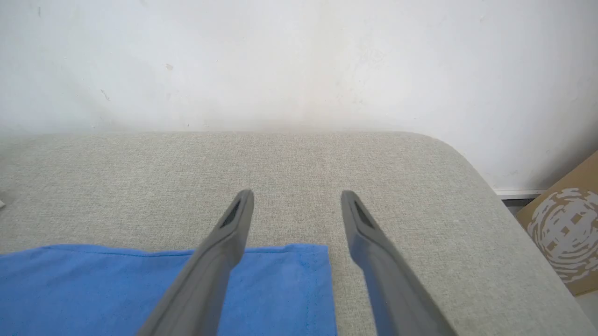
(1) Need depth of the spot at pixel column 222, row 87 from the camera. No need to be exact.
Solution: ~38 cm
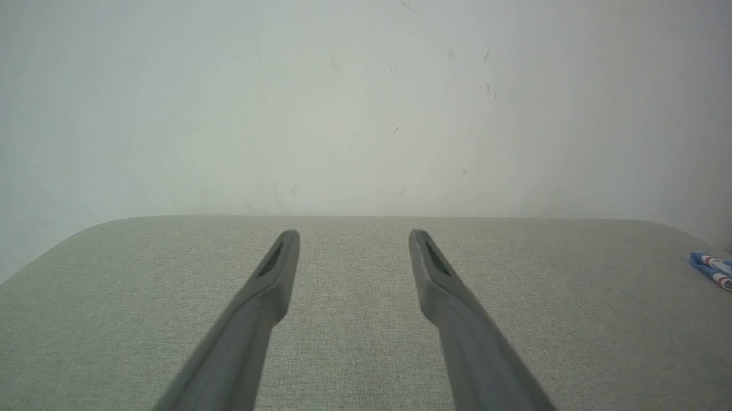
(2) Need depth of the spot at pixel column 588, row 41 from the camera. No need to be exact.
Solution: ~49 cm
